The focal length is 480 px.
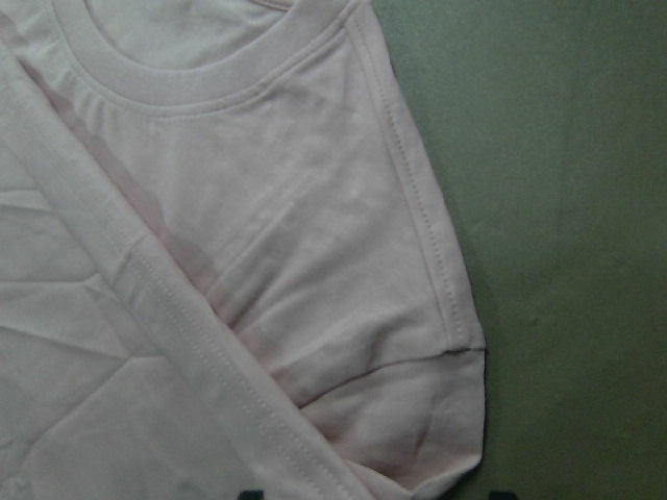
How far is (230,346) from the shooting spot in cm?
17.5

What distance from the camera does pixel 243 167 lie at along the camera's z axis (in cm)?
18.9

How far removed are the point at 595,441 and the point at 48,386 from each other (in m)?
0.208

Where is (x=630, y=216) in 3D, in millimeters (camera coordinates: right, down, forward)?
(92, -10, 149)

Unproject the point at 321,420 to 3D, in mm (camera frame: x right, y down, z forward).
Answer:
(-5, 60, 167)

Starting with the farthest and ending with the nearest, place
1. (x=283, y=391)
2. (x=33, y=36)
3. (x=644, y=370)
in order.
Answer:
1. (x=33, y=36)
2. (x=283, y=391)
3. (x=644, y=370)

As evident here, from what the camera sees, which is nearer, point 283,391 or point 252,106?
point 283,391

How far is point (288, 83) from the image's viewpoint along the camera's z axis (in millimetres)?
188

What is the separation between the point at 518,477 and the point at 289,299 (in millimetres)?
95

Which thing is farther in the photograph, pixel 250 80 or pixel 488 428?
pixel 250 80

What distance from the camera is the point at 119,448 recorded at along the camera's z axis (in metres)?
0.190

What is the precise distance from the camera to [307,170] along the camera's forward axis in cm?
18.1

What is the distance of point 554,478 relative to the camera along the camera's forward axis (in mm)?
146

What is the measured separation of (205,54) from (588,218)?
16.0 cm

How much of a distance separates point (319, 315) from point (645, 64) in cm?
13.5

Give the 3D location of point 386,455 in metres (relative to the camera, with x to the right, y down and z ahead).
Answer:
(0.017, 0.069, 0.161)

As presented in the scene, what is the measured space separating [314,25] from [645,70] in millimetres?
117

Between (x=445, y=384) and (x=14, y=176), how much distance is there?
0.689 ft

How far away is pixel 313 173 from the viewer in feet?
0.593

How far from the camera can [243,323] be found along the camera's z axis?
18.1cm

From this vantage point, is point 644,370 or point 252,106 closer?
point 644,370

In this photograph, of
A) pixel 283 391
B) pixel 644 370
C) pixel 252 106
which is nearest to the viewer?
pixel 644 370

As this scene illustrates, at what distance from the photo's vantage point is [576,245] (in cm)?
15.3
